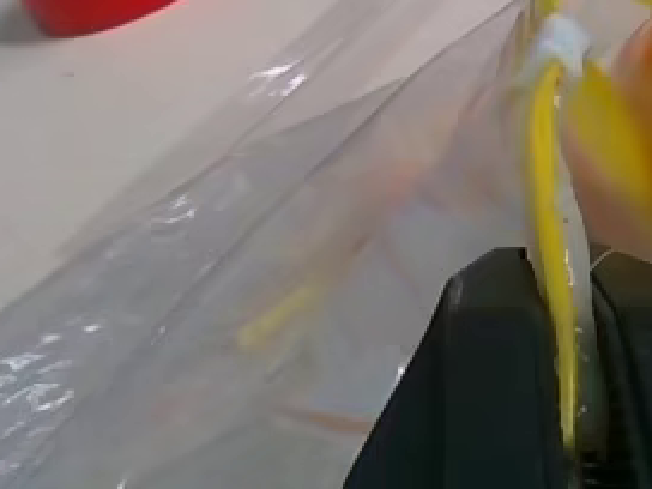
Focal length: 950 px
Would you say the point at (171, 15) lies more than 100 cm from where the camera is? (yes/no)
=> no
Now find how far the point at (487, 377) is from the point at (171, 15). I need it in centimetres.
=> 40.3 cm
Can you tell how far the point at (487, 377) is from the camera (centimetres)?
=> 7.0 cm
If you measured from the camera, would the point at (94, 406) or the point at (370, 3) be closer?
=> the point at (94, 406)
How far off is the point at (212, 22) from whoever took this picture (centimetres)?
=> 41.9 cm
